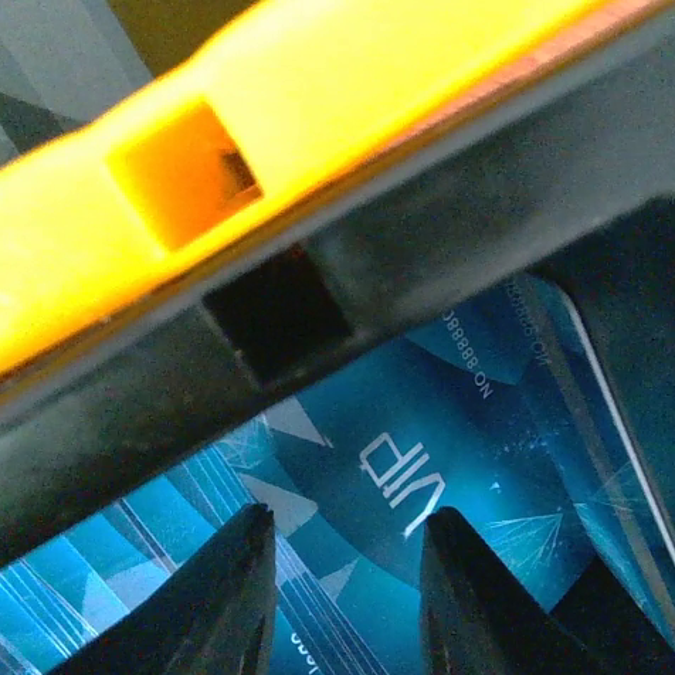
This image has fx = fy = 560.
Query: For the fingers to point straight at the blue credit card at 482,414, how much horizontal and vertical travel is needed (cm)? Leave out the unit. Count right and up as positive.
Result: [2.8, 0.1]
Query: Along the approach direction, how far must the gripper still advance to reach the blue credit card at 482,414 (cm)? Leave out the unit.
Result: 3.2
